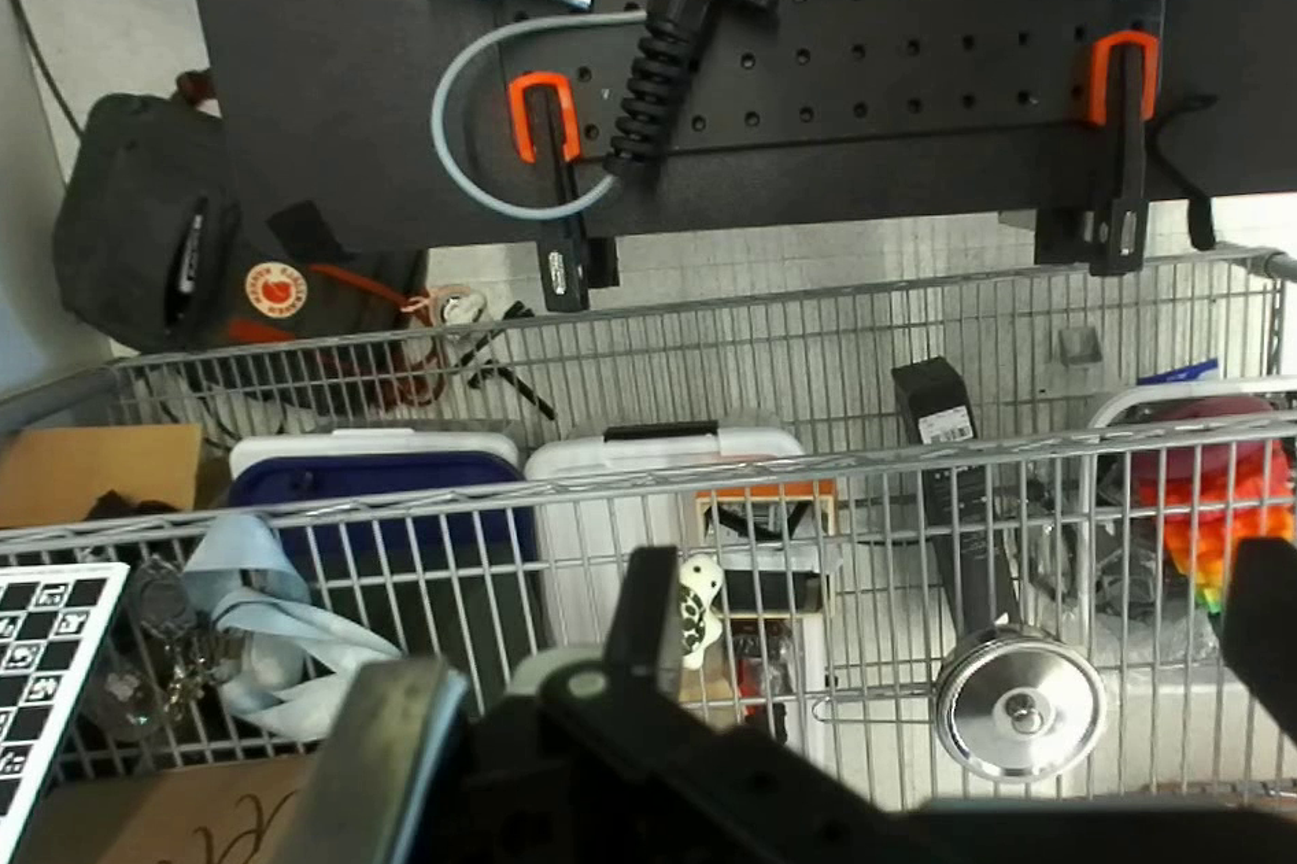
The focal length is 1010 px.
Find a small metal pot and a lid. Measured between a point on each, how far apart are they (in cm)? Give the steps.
Small metal pot: at (986, 642), depth: about 60.5 cm
Lid: at (1023, 713), depth: about 61.4 cm
Offset across the image: about 5.1 cm
Depth offset = 61.4 - 60.5 = 0.9 cm
Total distance = sqrt(offset across the image^2 + depth offset^2) = sqrt(5.1^2 + 0.9^2) = 5.2 cm
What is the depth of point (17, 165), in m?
1.160
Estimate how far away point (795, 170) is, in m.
0.502
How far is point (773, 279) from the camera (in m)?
1.276
